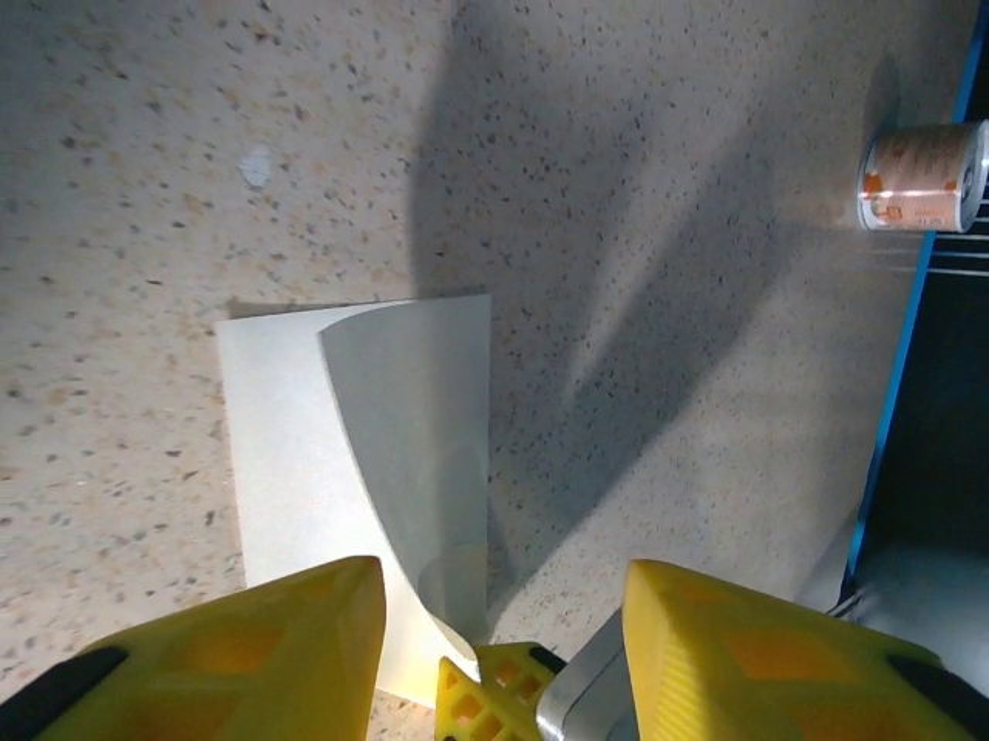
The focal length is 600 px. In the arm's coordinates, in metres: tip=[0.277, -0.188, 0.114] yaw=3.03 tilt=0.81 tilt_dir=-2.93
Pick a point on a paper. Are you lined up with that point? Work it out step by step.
Paper: at (359, 402)
Where the gripper would land if lowered straight down: (241, 430)
Offset right in the image ≈ 0.037 m
Offset up in the image ≈ 0.000 m
Image right, in the arm's axes = (cos(yaw), sin(yaw)) = (cos(3.03), sin(3.03)) = (-0.994, 0.111)
Image up, in the arm's axes = (-sin(yaw), cos(yaw)) = (-0.111, -0.994)
Move = offset right × image right + offset up × image up = 0.037 × (-0.994, 0.111) + 0.000 × (-0.111, -0.994) = (-0.037, 0.004) m
Target = tip + move = (0.277, -0.188) + (-0.037, 0.004) = (0.240, -0.184) m
Length of the move = √((-0.037)² + 0.004²) = 0.037 m
Lined up (within 0.02 m)? 0.037 ≥ 0.02, so no
